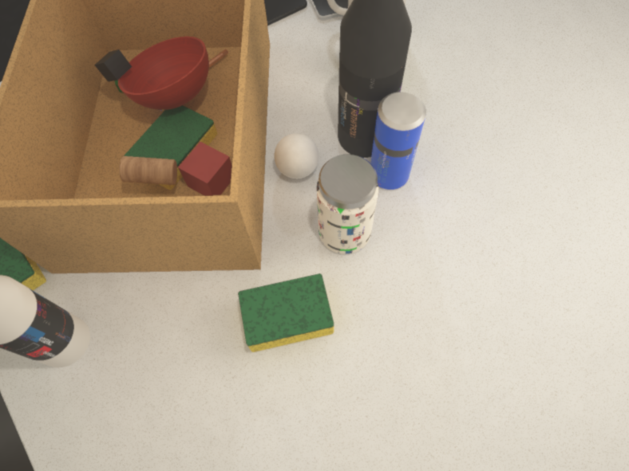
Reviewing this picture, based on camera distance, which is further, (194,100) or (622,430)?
(194,100)

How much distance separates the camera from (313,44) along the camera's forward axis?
0.761 meters

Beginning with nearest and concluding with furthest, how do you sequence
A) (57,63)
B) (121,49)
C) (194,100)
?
1. (57,63)
2. (194,100)
3. (121,49)

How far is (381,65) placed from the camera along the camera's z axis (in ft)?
1.688

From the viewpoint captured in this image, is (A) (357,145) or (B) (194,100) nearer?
(A) (357,145)

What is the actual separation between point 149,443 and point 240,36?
1.882 feet

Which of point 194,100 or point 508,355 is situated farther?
point 194,100

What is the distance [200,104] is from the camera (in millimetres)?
711

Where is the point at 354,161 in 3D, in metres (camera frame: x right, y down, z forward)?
(0.042, -0.078, 0.511)

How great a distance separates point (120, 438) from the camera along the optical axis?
52.1 centimetres

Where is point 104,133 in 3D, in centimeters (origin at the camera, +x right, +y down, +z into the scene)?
(-29.8, -14.5, 69.4)

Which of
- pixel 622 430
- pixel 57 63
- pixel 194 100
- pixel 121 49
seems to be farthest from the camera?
pixel 121 49

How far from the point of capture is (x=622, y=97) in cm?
69.9

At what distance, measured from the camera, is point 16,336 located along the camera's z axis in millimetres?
452

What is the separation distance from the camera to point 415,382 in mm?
537

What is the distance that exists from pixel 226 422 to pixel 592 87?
678mm

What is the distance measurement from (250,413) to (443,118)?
470 millimetres

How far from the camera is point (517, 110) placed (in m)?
0.694

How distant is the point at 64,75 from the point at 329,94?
356mm

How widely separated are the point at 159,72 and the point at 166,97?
0.108 meters

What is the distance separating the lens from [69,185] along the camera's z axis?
2.089 ft

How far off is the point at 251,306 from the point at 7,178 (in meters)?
0.290

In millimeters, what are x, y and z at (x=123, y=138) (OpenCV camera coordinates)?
(-270, -138, 689)
